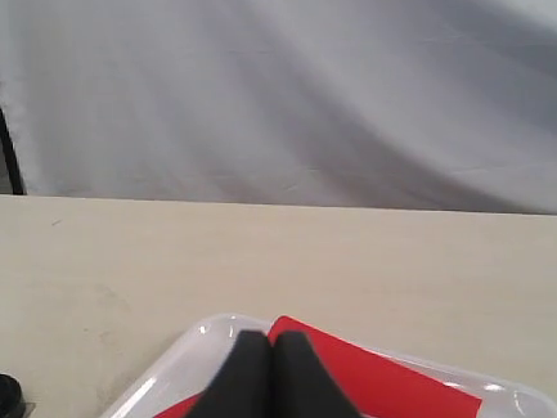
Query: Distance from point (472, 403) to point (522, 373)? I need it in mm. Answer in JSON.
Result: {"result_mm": 79}
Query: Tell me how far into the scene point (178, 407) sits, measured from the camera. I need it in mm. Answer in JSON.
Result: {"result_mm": 414}
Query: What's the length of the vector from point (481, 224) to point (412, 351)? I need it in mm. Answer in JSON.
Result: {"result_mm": 226}
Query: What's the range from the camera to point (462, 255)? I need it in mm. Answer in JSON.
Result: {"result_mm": 585}
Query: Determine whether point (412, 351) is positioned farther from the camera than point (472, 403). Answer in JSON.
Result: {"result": true}
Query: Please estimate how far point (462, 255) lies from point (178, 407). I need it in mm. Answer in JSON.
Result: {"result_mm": 303}
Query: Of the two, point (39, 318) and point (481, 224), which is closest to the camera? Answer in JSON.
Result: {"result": "point (39, 318)"}
